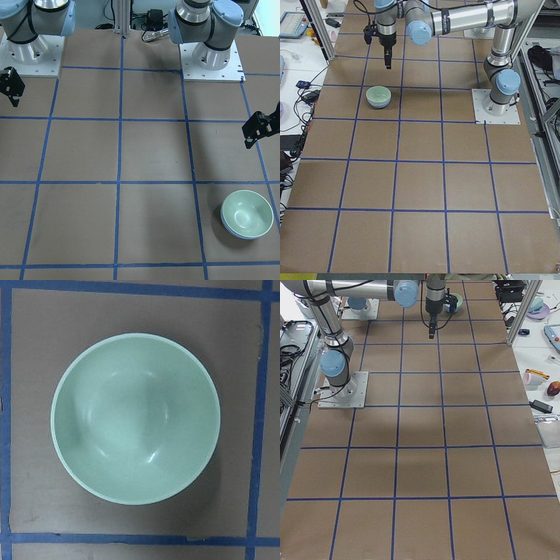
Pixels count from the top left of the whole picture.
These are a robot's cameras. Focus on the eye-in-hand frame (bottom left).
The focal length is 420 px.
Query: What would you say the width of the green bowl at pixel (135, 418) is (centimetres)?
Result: 13.9 cm
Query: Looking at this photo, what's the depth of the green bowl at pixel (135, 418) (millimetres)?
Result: 394 mm
